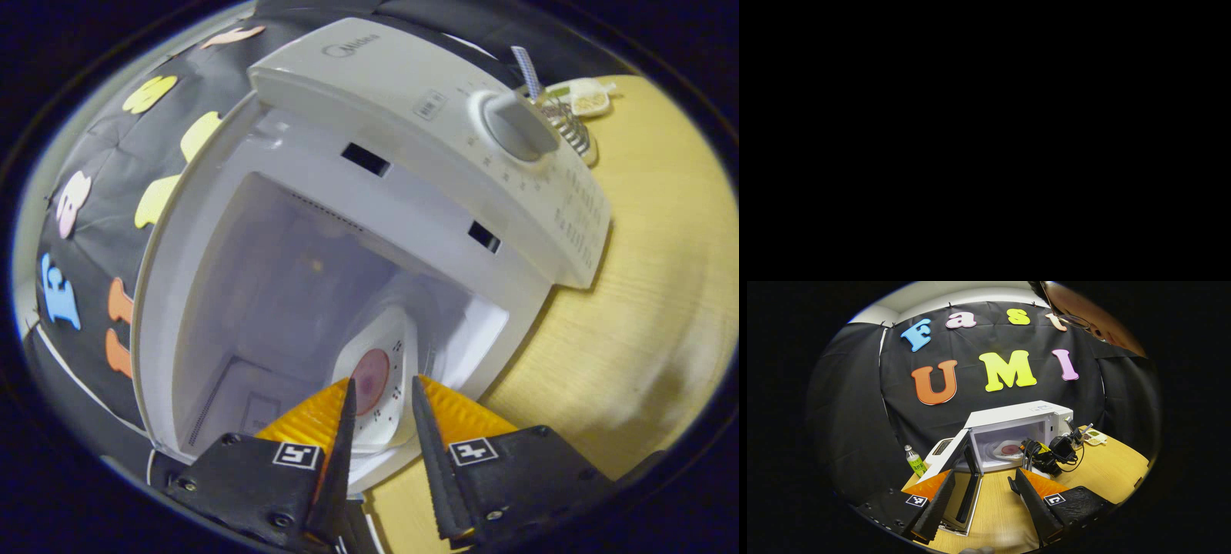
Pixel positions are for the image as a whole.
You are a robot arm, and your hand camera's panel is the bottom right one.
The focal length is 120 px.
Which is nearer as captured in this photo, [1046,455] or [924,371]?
[1046,455]

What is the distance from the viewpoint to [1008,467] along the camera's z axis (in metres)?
0.450

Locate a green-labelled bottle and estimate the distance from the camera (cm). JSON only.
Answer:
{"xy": [916, 463], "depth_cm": 38.6}

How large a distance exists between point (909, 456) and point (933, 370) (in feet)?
1.815

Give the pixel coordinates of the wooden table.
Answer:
[1110,470]

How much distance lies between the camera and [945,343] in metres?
0.597

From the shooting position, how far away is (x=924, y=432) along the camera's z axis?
0.687m

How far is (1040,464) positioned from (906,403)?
2.554 ft

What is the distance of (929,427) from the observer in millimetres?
689

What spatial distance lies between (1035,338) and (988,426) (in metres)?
0.814

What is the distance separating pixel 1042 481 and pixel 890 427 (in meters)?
0.844

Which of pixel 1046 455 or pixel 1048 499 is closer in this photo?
pixel 1048 499

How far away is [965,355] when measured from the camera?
63.9 centimetres

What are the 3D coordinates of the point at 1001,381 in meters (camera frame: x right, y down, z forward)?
(0.081, -0.260, 0.704)

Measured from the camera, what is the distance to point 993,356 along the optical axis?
2.173ft

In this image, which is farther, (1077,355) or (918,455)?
(1077,355)

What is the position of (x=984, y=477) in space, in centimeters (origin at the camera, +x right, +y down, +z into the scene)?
(-1.2, 26.2, 43.1)

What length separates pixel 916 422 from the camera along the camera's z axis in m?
0.665

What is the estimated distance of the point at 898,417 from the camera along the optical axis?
63.6 centimetres
